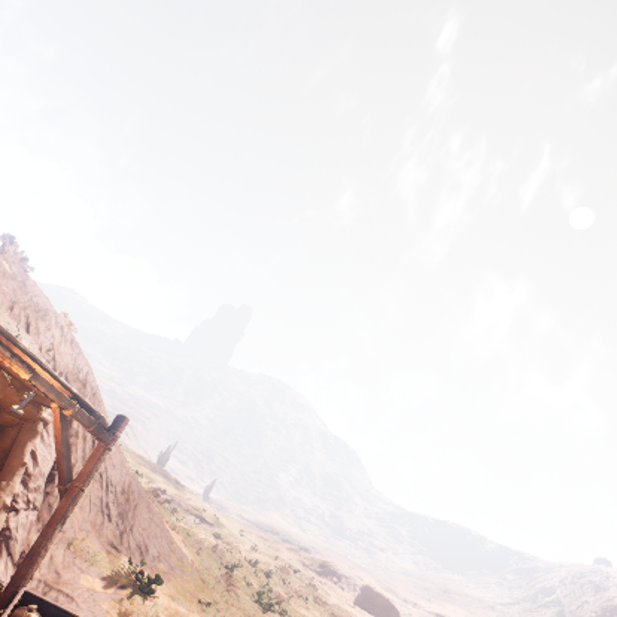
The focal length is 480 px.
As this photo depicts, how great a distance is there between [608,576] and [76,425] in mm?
89102

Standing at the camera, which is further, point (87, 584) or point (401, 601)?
point (401, 601)

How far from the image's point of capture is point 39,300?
1418 centimetres

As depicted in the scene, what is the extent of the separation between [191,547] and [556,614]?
243ft

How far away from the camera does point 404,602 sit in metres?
63.1

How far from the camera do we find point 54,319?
14323mm

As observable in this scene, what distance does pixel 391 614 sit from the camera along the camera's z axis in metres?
46.8

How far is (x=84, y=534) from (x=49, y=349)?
16.7ft

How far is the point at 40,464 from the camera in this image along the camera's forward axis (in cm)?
1093

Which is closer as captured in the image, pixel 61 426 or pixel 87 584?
pixel 61 426

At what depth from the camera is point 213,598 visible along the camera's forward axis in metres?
13.9

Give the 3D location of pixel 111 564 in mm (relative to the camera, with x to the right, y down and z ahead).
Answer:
(-4824, 6312, 11504)

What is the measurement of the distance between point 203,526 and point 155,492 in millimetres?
26401

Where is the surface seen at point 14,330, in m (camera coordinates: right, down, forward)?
(-7.11, 0.58, 11.74)

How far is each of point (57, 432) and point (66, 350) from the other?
5542 millimetres

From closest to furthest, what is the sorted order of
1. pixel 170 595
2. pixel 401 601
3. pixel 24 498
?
pixel 24 498 → pixel 170 595 → pixel 401 601

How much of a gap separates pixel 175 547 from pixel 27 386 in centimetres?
780

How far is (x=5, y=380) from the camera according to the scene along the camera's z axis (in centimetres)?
1021

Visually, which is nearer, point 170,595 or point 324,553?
point 170,595

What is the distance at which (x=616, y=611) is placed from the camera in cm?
6073

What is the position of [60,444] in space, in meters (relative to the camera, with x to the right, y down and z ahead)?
(-4.77, 2.67, 9.20)

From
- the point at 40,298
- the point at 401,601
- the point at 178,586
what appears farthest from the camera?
the point at 401,601

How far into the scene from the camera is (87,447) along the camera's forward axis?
13202 mm
